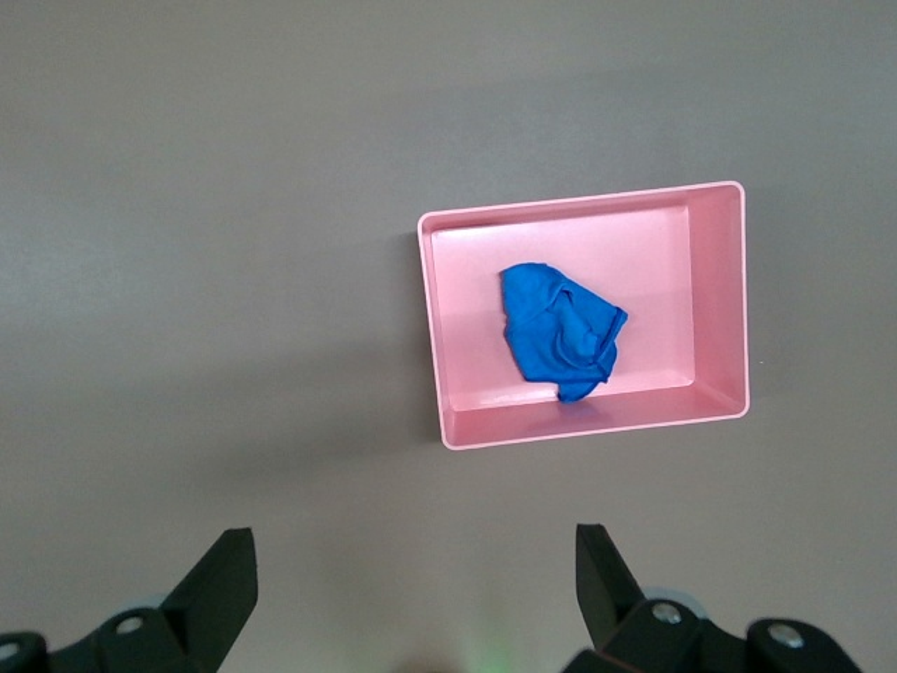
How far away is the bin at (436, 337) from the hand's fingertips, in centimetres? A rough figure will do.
Approximately 44 centimetres.
